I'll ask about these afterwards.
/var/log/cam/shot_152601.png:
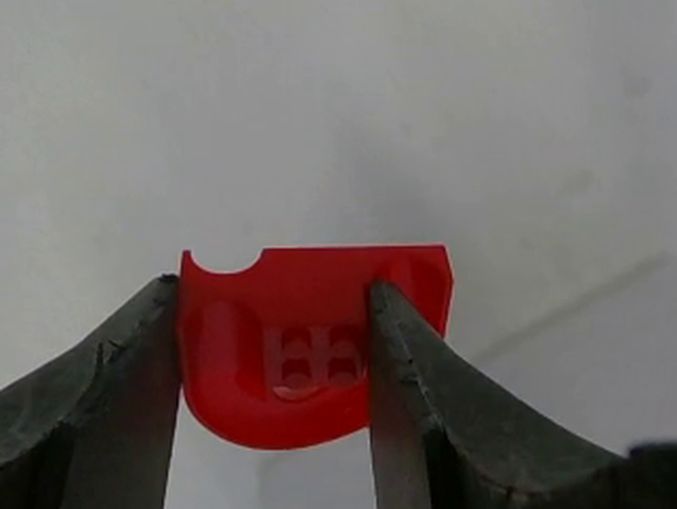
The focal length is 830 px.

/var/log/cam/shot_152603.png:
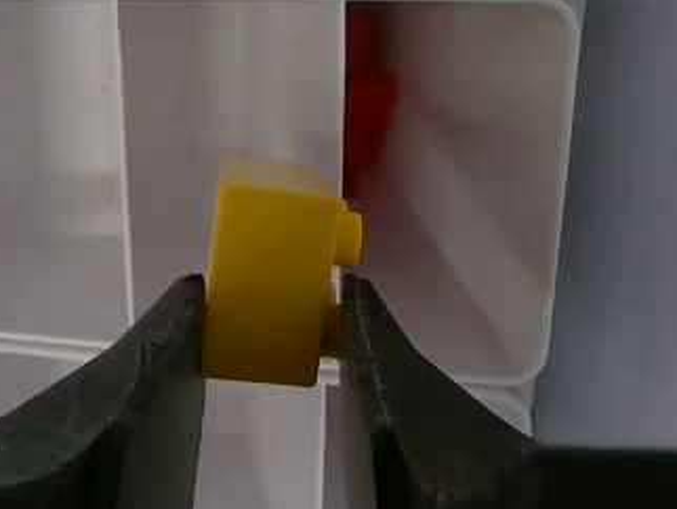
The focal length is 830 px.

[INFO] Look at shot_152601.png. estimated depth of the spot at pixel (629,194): 29.0 cm
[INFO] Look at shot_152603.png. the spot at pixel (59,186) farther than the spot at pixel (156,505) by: 19.7 cm
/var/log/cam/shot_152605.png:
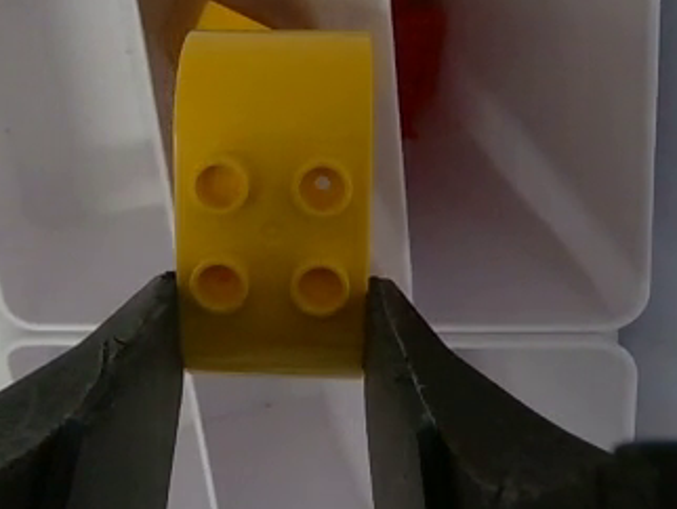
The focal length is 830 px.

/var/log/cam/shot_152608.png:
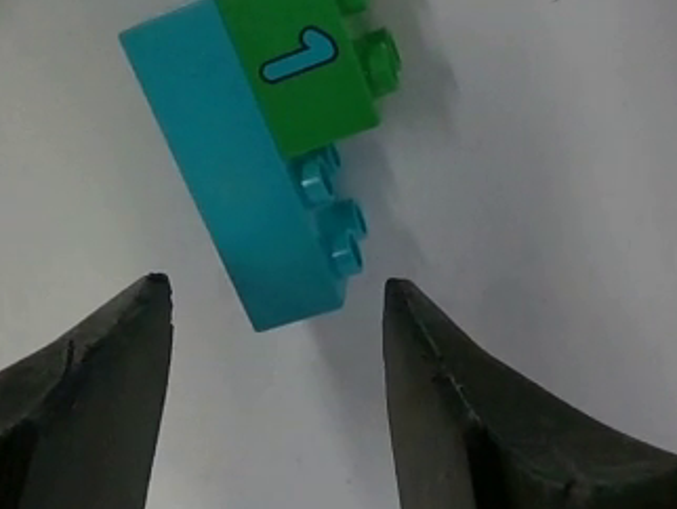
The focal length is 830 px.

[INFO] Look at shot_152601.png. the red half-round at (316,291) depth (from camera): 14.2 cm
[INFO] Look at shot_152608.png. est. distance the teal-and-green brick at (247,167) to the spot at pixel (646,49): 8.3 cm
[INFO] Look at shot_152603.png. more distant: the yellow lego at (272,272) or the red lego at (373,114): the red lego
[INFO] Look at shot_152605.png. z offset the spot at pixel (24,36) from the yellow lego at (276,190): 12.0 cm
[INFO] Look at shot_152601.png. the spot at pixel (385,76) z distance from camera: 25.4 cm
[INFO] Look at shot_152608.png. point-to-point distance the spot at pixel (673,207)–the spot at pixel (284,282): 8.4 cm
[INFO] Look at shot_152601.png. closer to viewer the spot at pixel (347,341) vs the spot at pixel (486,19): the spot at pixel (347,341)
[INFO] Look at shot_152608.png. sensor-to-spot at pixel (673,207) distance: 17.7 cm
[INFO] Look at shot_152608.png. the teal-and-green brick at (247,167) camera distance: 14.9 cm
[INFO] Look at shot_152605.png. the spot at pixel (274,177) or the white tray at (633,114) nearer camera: the spot at pixel (274,177)
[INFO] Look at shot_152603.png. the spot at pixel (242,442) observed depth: 33.9 cm
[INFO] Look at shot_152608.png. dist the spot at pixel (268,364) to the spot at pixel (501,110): 8.3 cm
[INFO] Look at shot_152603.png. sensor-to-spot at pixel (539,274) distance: 20.7 cm
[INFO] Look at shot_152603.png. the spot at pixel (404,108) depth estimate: 27.8 cm
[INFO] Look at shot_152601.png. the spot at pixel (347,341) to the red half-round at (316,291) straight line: 1.0 cm
